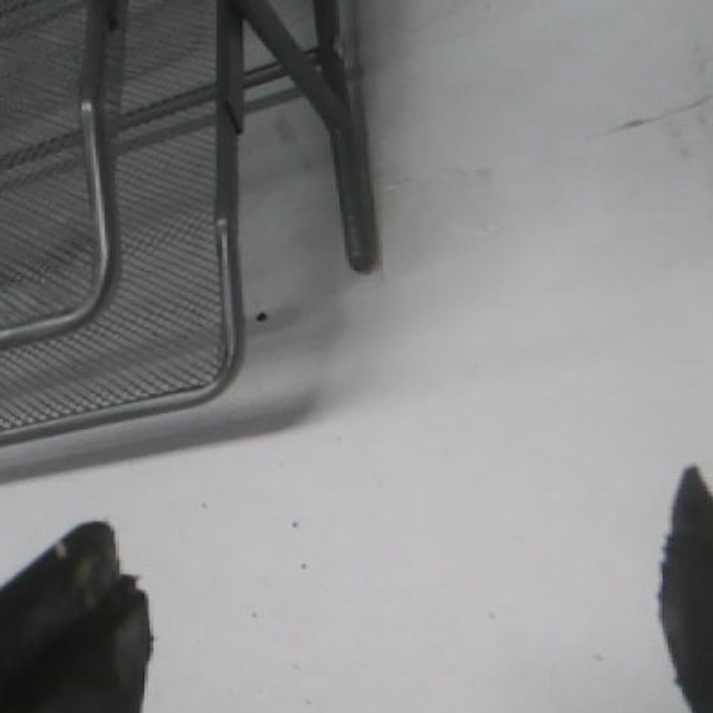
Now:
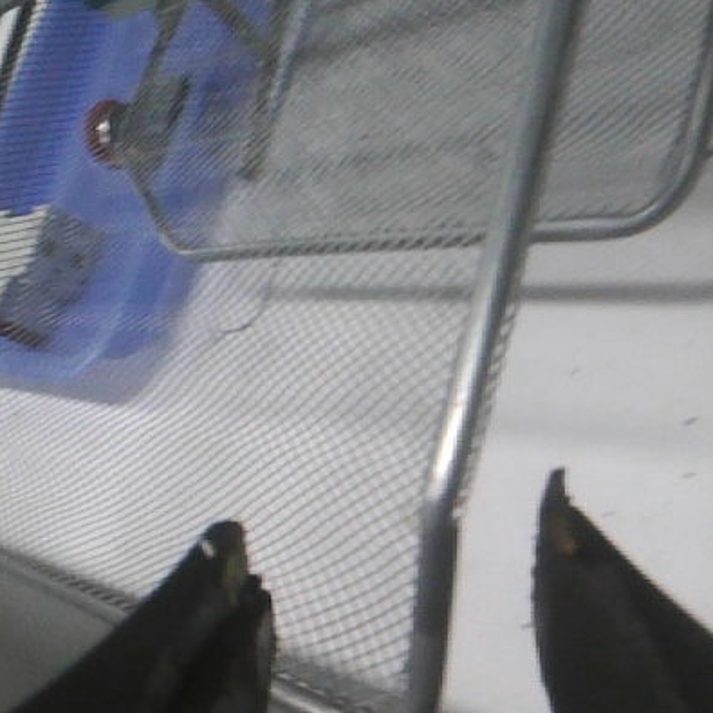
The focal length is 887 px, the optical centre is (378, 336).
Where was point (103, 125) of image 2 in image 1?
out of view
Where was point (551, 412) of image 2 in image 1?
[191, 542]
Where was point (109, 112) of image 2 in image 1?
out of view
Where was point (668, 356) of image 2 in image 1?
[266, 477]
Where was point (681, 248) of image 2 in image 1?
[259, 392]
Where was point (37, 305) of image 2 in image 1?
out of view
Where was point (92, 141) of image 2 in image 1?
out of view
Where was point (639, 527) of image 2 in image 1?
[272, 614]
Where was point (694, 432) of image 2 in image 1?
[294, 530]
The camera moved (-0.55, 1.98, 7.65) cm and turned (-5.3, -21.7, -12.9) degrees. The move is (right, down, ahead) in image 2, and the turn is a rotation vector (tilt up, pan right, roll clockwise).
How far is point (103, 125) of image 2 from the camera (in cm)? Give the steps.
Same point in image 1: out of view, so can't triangulate
Depth by eye ≈ 48.0 cm
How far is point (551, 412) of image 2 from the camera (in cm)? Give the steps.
Same point in image 1: (191, 542)
Lens distortion: small
Corrected for the turn = (191, 542) rotated by (5.3, 21.7, 12.9) degrees = (498, 447)
Shift in x = 498 - 551 = -53 px
Pixels from centre = 498 - 378 = 120 px
Depth = (focal length · move right - pixels from centre · move ahead) / shift = (887 · (-0.55) - 120 · 7.65) / (-53) = (-487.85 - 918) / (-53) = -1405.85 / (-53) = 26.5 cm
